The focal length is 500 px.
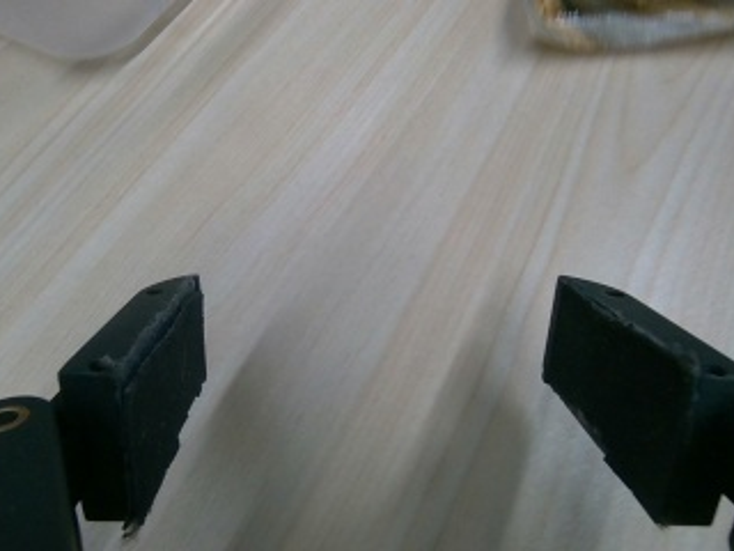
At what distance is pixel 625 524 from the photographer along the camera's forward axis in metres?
0.108

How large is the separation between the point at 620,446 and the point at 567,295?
2.6 centimetres

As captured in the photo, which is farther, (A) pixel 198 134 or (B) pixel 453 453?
(A) pixel 198 134

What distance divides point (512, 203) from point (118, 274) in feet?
0.354

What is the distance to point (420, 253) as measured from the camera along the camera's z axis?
0.435 ft

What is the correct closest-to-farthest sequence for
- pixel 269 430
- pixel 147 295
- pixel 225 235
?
pixel 147 295, pixel 269 430, pixel 225 235

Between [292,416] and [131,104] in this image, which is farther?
[131,104]

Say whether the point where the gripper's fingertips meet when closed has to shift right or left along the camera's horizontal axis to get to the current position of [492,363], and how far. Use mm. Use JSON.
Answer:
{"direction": "right", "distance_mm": 28}

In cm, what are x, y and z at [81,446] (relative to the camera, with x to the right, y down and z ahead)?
(-3.8, 2.3, 6.3)

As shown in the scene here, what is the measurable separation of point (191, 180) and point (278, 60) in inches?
2.04

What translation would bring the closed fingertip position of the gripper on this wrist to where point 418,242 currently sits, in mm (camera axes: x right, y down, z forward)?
(12, -16, 20)

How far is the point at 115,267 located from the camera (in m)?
0.126

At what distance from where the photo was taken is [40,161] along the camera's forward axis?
5.46 inches

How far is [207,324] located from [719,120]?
161 mm

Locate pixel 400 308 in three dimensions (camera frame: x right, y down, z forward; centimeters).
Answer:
(0.8, 0.8, 12.6)

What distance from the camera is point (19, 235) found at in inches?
5.06

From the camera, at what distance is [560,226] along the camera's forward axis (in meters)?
0.138

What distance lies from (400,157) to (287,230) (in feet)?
0.131

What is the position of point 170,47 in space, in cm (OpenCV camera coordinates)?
(-6.5, -7.6, 16.0)

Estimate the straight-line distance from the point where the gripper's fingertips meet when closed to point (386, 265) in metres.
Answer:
0.020

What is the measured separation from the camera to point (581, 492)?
11.0 cm

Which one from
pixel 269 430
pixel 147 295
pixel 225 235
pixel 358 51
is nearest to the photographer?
pixel 147 295

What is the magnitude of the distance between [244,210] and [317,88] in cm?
4.9

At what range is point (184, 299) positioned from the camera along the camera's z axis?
0.085 metres

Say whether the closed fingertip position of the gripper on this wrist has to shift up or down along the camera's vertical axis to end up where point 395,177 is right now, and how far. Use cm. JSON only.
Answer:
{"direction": "up", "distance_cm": 3.5}

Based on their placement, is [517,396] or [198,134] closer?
[517,396]

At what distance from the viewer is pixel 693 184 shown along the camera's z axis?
0.479 ft
